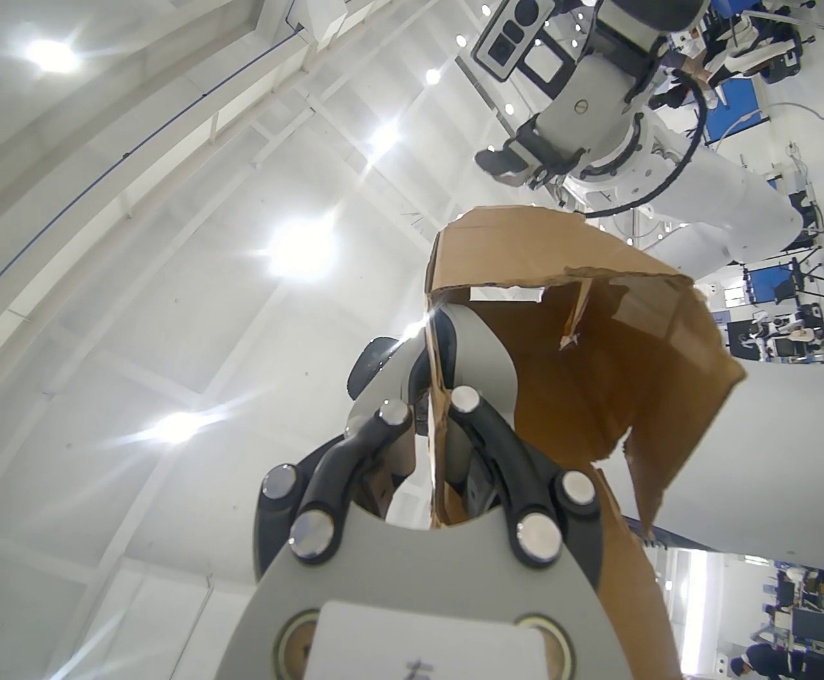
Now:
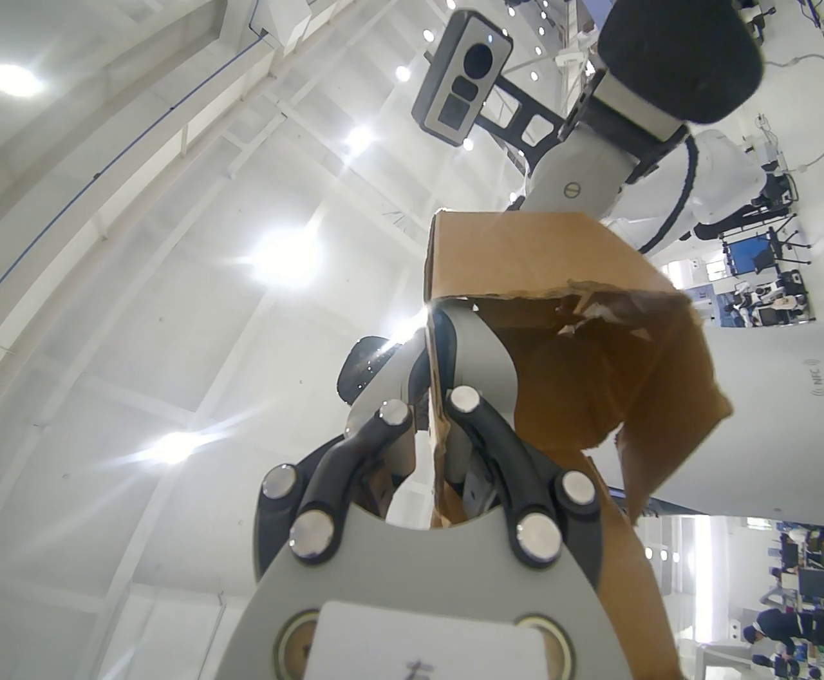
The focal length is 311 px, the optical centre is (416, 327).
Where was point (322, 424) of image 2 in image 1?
[326, 418]
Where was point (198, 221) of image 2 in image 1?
[220, 208]
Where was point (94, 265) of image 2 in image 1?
[116, 242]
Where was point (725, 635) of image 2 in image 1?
[711, 668]
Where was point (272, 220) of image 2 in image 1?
[292, 212]
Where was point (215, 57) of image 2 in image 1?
[250, 48]
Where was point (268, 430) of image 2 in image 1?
[270, 419]
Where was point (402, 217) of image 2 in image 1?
[420, 218]
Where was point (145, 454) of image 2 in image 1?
[149, 434]
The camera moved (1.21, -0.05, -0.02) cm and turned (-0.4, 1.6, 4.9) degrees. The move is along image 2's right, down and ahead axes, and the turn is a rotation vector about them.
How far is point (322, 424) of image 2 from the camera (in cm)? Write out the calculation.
In image 1: (326, 418)
Lens distortion: small
With the camera's turn undone = (326, 418) rotated by (0.4, -1.6, -4.9) degrees = (325, 424)
Parallax in x = 325 - 322 = 3 px, too small to triangulate
Depth by eye ≈ 377.3 cm
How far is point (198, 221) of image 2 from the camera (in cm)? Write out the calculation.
In image 1: (220, 208)
Lens distortion: too large to triangulate
Depth by eye ≈ 333.0 cm
